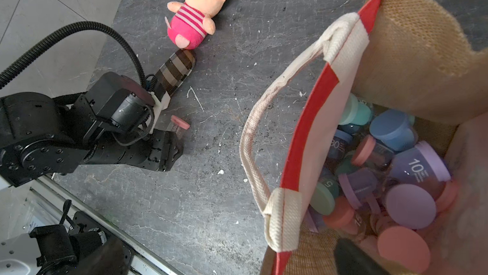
The sideways and vertical offset from the gripper's axis to the canvas bag seen at (x=408, y=41) is 133 millimeters right and 67 millimeters up.
The arm's lateral step to align the jaws with the pink-capped hourglass seen at (x=181, y=123) is 116 millimeters left.
The forward distance from the fingertips along the approach axis to the canvas bag seen at (x=408, y=41) is 113 millimeters.
